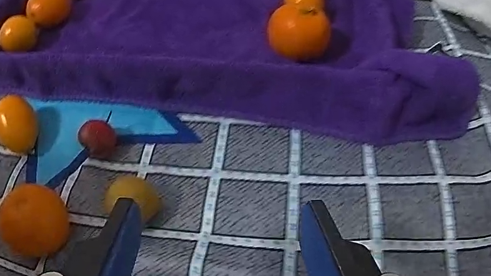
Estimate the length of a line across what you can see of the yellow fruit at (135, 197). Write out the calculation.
True size ≈ 2.9 cm
Opposite edges: (106, 192), (161, 203)
Size in pixels = √((161 - 106)² + (203 - 192)²) = 56 px
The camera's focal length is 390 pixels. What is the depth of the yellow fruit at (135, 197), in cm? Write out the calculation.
Depth = focal length · true size / size in pixels = 390 · 2.9 / 56 = 20.2 cm
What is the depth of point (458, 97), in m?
0.194
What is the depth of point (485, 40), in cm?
27.1
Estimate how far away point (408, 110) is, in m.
0.202
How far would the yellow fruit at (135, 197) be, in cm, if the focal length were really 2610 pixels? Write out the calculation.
Depth = focal length · true size / size in pixels = 2610 · 2.9 / 56 = 135.2 cm
